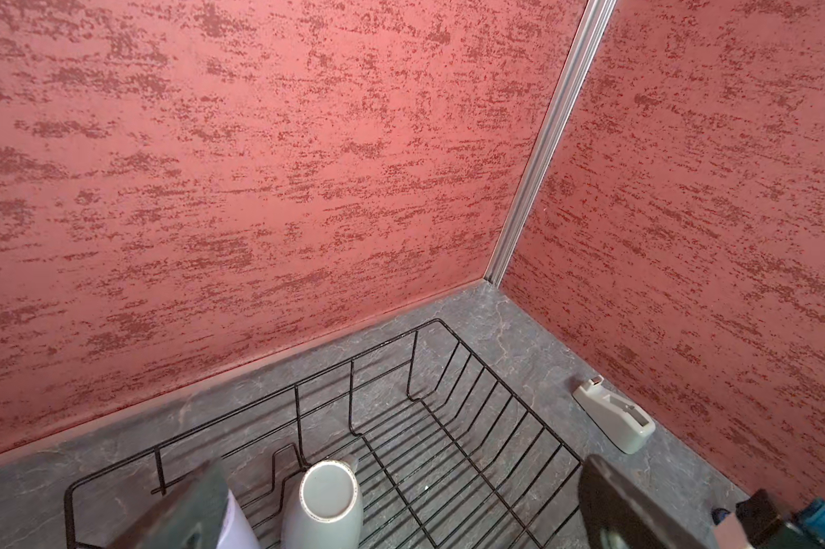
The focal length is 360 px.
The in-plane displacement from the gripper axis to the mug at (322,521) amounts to 7 centimeters to the left and 22 centimeters down.
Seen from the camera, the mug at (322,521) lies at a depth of 30 centimeters.
